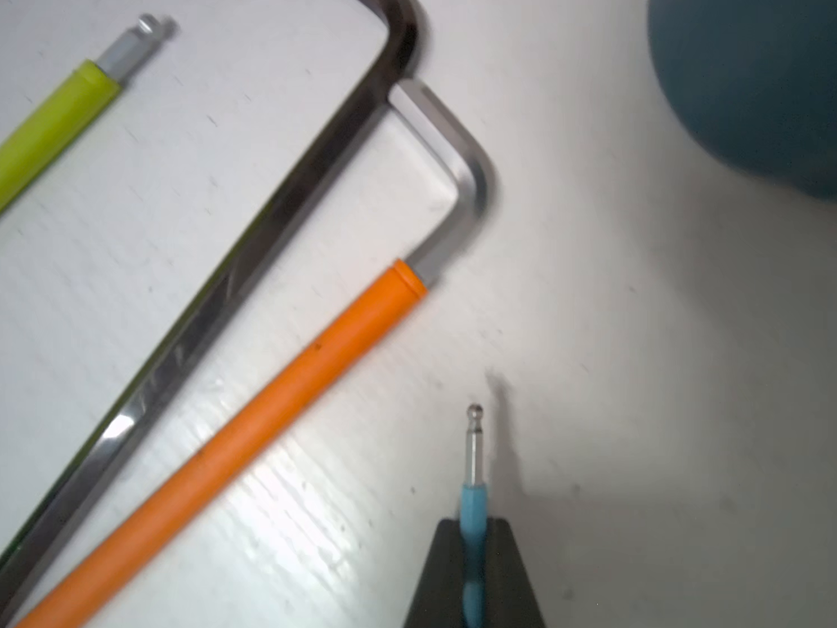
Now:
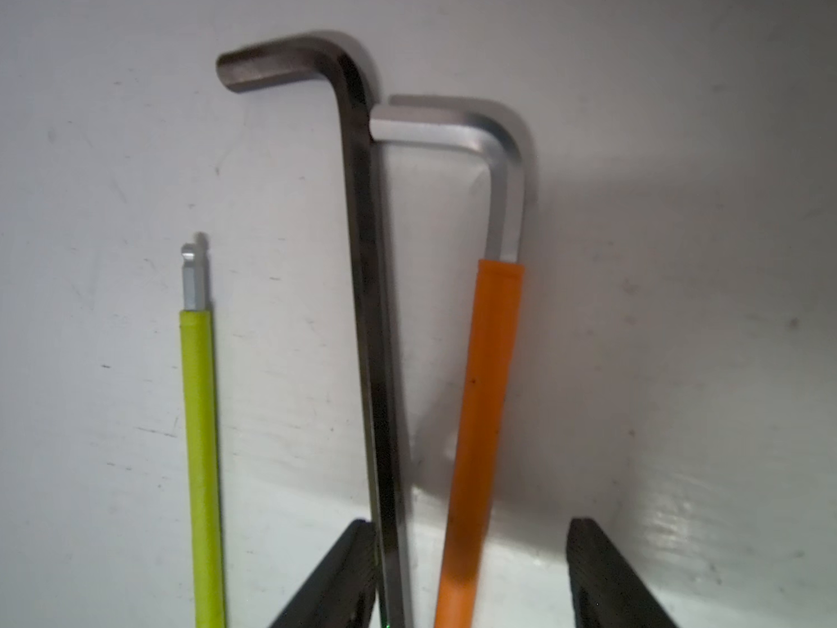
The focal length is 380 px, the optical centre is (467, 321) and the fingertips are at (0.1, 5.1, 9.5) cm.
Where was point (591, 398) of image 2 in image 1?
[401, 438]
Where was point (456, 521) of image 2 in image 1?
[206, 462]
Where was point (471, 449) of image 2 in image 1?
[271, 402]
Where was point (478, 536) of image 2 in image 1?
[215, 491]
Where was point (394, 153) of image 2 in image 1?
[396, 125]
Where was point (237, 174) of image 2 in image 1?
[251, 13]
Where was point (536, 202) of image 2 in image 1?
[470, 256]
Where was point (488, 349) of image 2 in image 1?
[350, 329]
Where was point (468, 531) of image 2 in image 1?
[208, 480]
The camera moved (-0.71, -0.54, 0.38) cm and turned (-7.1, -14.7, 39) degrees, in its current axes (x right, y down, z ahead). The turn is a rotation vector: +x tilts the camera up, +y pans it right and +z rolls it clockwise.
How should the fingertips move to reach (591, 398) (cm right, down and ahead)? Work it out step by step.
Match in image 1: (401, 438)
Lens distortion: small, but non-square pixels can throw off triangulation
Estimated depth ≈ 9.7 cm
Right of the camera ≈ 3.2 cm
Down from the camera ≈ 1.8 cm
Offset = (right, down, depth) - fingertips = (3.2, 1.8, 9.7) - (0.1, 5.1, 9.5) = (3.1, -3.3, 0.2) cm
Between the fingers? no
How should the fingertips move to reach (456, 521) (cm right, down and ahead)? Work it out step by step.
Match in image 1: (206, 462)
Lens distortion: small, but non-square pixels can throw off triangulation
Estimated depth ≈ 10.0 cm
Right of the camera ≈ -0.3 cm
Down from the camera ≈ 4.9 cm
Offset = (right, down, depth) - fingertips = (-0.3, 4.9, 10.0) - (0.1, 5.1, 9.5) = (-0.4, -0.2, 0.5) cm
Between the fingers? yes
